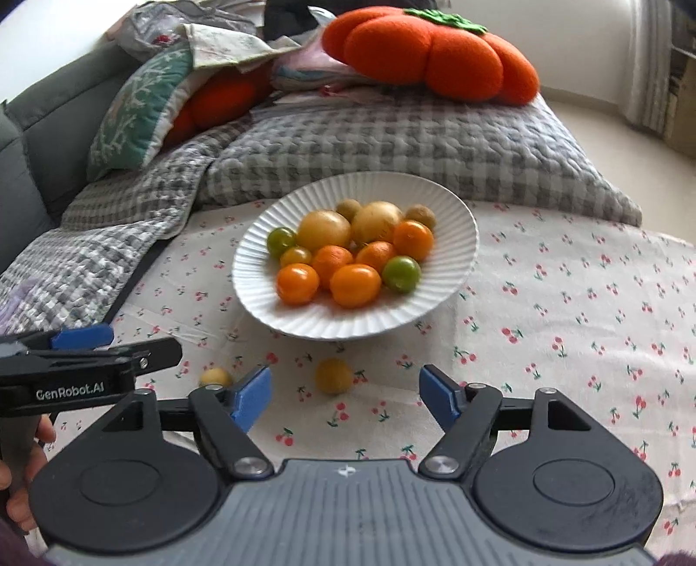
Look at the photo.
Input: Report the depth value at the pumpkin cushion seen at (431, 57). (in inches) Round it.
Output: 13 in
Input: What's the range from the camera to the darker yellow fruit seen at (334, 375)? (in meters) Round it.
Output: 0.22 m
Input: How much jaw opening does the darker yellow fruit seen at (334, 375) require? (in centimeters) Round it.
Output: 3 cm
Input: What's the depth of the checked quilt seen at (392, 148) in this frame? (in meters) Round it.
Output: 0.35 m
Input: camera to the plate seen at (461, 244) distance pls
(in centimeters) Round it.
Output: 25 cm
